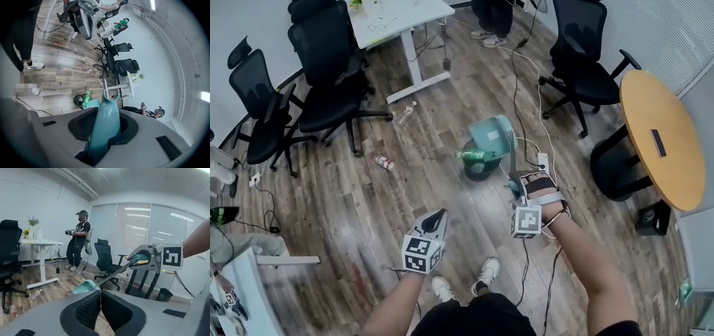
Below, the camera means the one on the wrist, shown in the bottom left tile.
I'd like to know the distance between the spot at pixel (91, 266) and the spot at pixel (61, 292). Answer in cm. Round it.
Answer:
Just about 157 cm.
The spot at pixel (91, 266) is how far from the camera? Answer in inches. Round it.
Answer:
98 in from the camera.
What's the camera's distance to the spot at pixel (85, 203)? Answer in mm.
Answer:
About 2612 mm.
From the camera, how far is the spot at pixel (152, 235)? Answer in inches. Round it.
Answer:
68 in, roughly.
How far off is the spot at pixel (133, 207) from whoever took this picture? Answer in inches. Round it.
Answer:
77 in or so.
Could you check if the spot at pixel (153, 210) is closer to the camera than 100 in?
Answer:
Yes.
